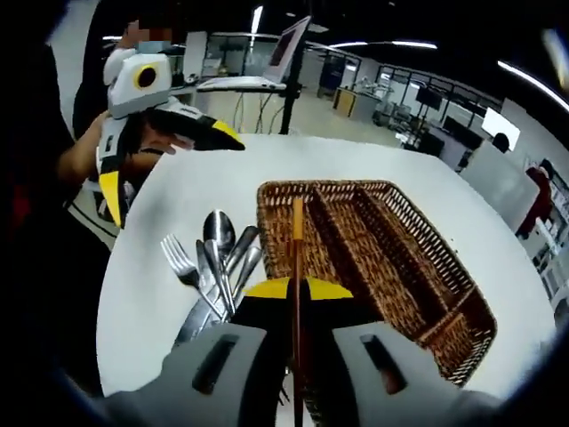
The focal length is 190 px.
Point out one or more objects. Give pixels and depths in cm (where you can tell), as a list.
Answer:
- brown wicker basket (449, 298)
- fork (181, 258): 19.3 cm
- white table (196, 191): 29.6 cm
- thin brown utensil (297, 233)

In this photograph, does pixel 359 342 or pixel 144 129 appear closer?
pixel 359 342

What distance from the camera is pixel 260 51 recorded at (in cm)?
405.9

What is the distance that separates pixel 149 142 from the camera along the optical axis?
191mm

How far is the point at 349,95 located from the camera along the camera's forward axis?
13.624ft

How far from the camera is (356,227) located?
0.920 ft

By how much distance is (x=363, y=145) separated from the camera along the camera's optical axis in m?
0.63

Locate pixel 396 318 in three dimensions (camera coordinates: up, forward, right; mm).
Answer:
(-140, 165, 121)

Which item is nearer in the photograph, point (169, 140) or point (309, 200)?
point (169, 140)

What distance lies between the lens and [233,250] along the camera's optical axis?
0.22m

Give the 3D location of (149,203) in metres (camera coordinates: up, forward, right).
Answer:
(-0.006, 0.252, -0.248)

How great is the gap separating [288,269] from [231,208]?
0.443 feet

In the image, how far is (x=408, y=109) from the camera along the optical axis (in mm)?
4101

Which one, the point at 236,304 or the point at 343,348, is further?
the point at 236,304

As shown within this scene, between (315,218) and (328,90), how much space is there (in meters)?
6.22

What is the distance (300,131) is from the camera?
116.08 inches

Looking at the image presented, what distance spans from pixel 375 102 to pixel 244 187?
517.4 centimetres

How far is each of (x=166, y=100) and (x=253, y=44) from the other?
225.47 inches
